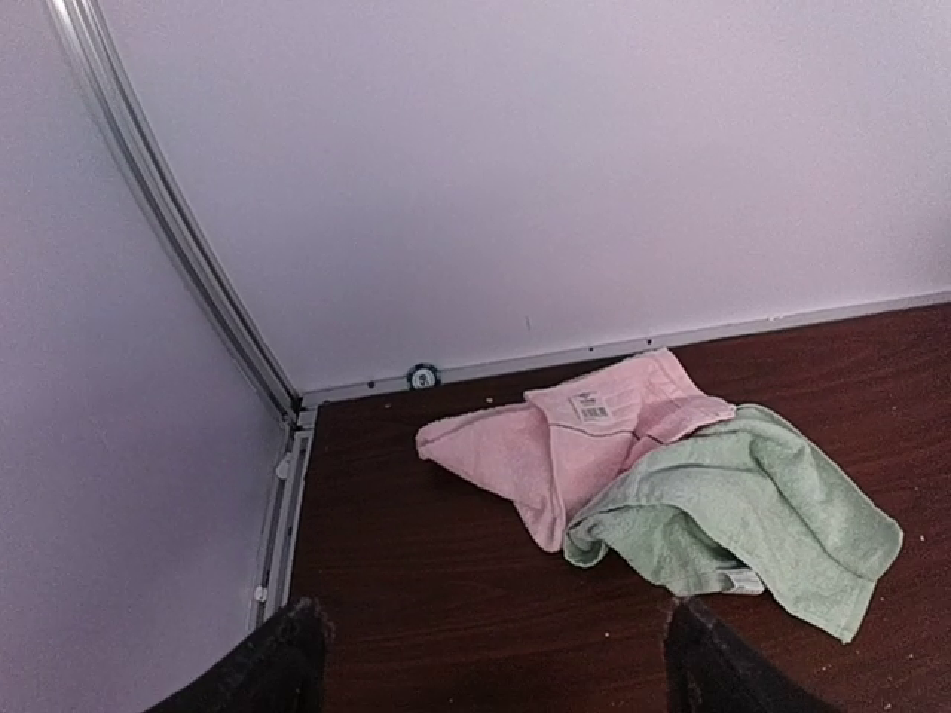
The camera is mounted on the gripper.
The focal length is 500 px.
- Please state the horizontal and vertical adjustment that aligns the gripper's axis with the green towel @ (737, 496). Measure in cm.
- 18.7 cm right; 14.1 cm down
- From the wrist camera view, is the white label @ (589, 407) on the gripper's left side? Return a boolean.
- false
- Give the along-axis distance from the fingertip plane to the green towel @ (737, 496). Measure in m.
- 0.211 m
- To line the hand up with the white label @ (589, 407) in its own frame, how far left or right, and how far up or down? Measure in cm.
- 8.7 cm right; 12.7 cm down
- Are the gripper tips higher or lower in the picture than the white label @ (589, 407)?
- lower
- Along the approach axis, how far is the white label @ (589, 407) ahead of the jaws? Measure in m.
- 0.331 m
